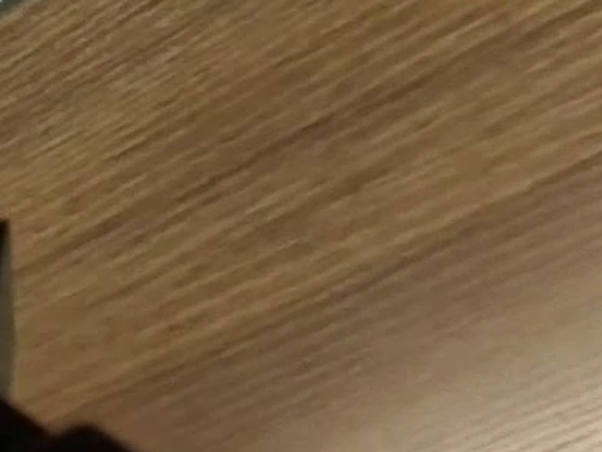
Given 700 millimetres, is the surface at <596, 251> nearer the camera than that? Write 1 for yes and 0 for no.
1
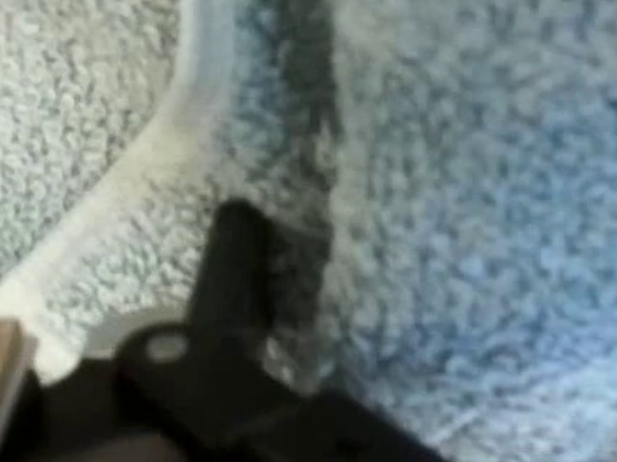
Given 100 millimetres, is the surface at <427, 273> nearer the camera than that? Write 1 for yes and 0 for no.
0
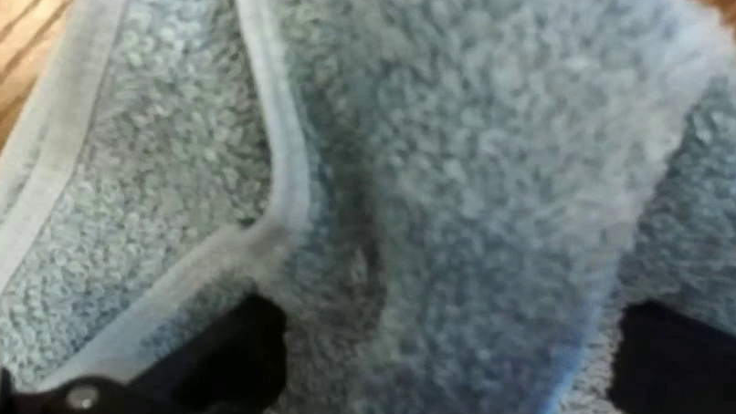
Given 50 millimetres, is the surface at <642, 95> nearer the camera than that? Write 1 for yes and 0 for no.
0
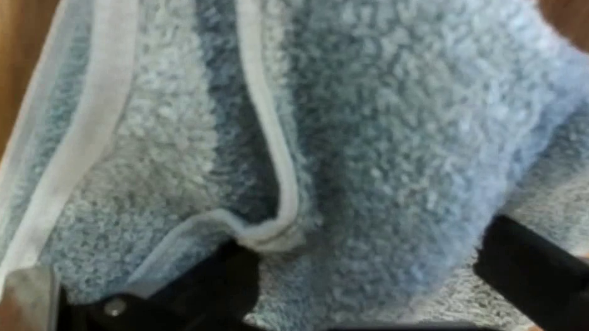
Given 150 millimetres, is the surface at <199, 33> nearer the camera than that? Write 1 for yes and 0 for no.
1
